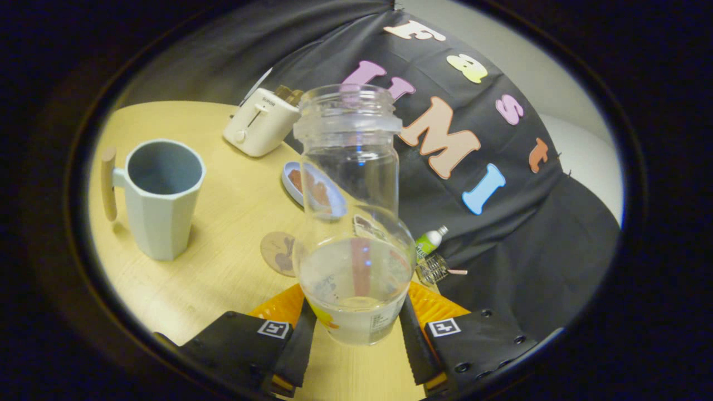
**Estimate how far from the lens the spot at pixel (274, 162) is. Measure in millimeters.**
475 millimetres

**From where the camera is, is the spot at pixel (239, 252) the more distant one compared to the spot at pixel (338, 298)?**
Yes

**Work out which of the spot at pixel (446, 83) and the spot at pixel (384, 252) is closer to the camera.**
The spot at pixel (384, 252)

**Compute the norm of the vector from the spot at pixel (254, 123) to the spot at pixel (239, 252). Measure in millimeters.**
297 millimetres

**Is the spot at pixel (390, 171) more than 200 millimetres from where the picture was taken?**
No

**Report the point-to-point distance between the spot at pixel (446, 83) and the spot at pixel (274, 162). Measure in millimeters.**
864 millimetres

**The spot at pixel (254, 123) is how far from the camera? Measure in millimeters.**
298 millimetres

